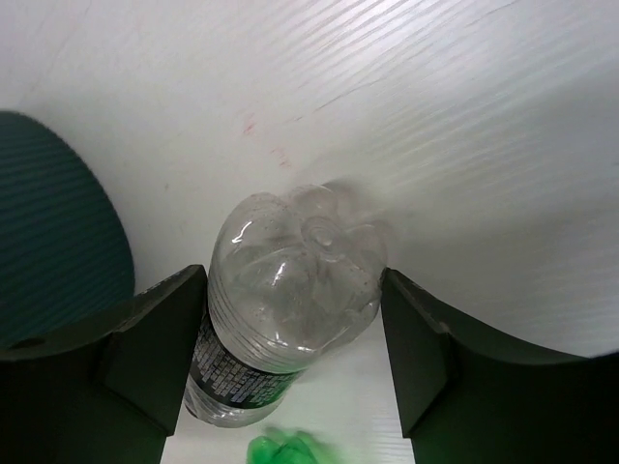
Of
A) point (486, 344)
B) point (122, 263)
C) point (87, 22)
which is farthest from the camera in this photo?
point (122, 263)

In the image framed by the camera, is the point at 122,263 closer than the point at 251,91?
No

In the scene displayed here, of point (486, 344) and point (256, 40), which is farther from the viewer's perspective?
point (256, 40)

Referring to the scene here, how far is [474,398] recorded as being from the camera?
6.7 centimetres

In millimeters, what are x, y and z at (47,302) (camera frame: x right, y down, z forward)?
(-134, 33, 191)

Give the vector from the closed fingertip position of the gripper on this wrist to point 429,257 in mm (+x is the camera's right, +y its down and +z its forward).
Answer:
(55, -9, 3)

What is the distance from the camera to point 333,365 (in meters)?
0.203

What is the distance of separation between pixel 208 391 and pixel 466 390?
10.9cm

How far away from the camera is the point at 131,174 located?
0.693 feet

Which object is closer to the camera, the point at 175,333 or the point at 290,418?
the point at 175,333

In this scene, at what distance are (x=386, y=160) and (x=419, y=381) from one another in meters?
0.081

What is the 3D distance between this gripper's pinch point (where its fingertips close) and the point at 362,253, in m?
0.029

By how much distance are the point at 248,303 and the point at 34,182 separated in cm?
15.0

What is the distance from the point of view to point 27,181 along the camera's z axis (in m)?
0.197

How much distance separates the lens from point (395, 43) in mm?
127

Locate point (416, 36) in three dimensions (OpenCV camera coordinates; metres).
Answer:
(0.035, -0.066, 0.123)

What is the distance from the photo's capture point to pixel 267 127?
0.161 meters

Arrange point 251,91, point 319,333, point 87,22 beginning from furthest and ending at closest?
point 87,22, point 251,91, point 319,333

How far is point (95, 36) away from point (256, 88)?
9.4cm

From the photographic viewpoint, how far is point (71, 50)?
0.193m

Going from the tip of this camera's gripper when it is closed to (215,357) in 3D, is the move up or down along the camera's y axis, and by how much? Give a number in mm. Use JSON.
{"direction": "down", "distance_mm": 28}

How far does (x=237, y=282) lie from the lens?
136 millimetres

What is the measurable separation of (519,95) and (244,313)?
0.115 metres

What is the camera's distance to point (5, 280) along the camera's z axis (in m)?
0.173

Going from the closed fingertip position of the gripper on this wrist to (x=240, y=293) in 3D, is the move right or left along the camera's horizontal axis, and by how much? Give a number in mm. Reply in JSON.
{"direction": "left", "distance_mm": 18}

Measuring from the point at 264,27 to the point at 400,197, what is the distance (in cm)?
8.4

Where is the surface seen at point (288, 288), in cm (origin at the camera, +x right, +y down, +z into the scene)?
(-0.7, 1.8, 13.5)
